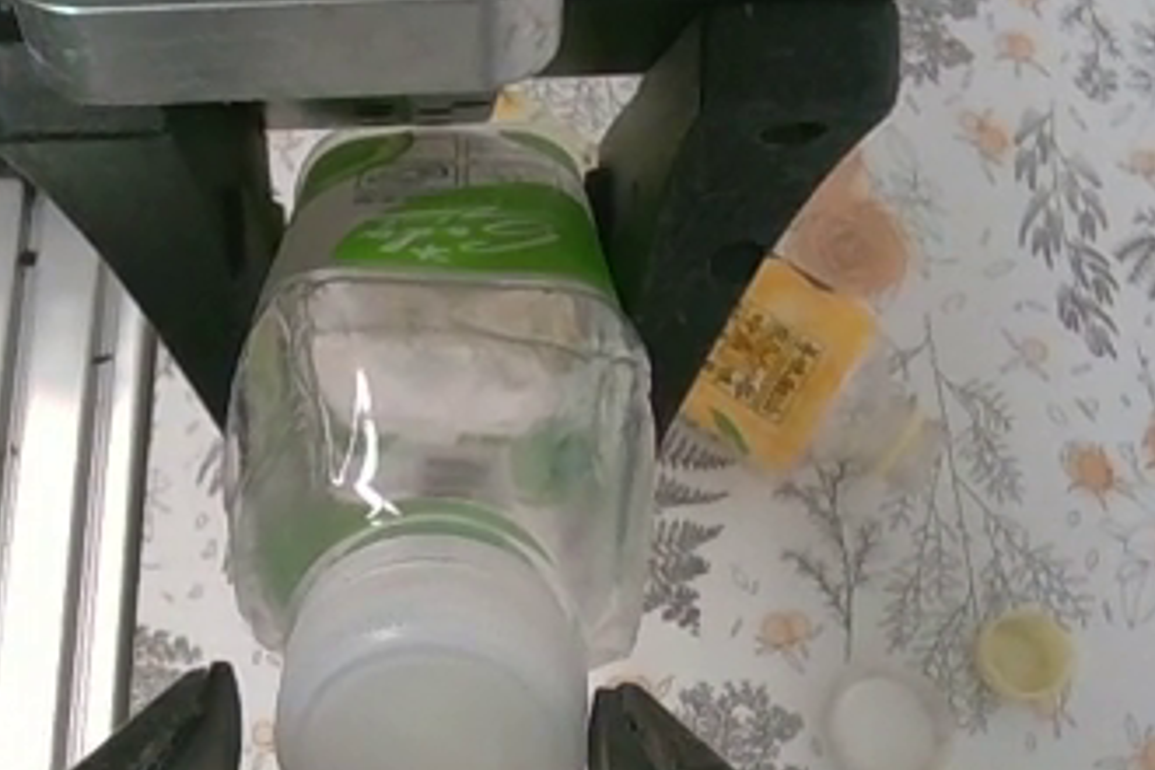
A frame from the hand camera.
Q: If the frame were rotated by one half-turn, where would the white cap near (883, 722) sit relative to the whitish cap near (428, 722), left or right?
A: Left.
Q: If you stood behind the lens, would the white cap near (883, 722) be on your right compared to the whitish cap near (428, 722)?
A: Yes.
